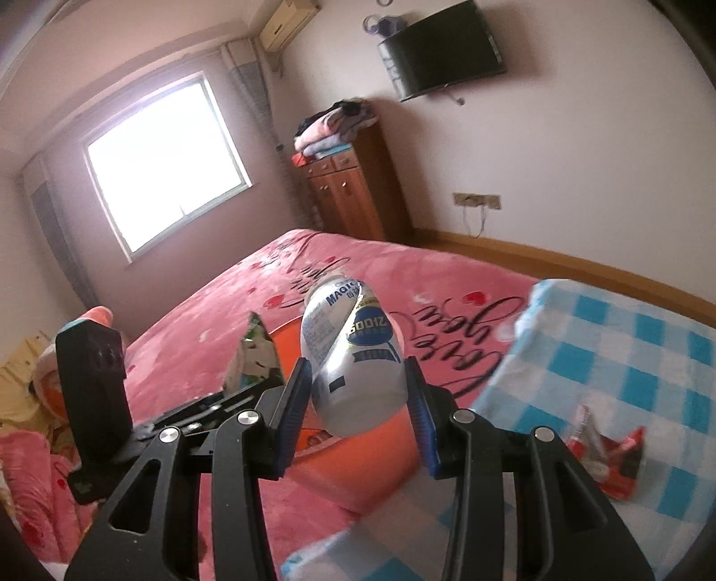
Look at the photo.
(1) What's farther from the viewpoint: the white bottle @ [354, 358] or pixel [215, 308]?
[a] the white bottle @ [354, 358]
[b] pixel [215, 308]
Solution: [b]
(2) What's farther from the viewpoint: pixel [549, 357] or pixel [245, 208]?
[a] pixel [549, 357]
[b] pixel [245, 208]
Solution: [b]
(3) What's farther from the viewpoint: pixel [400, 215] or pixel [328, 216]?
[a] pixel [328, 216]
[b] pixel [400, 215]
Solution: [a]
